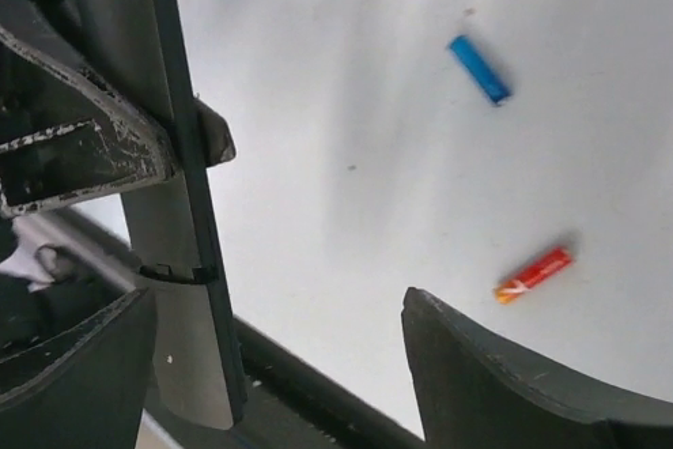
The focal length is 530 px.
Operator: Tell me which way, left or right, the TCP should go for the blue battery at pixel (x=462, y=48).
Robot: right
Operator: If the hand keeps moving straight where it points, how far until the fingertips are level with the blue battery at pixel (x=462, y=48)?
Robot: 16.8 centimeters
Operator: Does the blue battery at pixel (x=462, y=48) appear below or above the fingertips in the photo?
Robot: above
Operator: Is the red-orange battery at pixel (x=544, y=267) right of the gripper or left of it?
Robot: right
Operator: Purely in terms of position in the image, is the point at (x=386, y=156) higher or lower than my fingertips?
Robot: higher
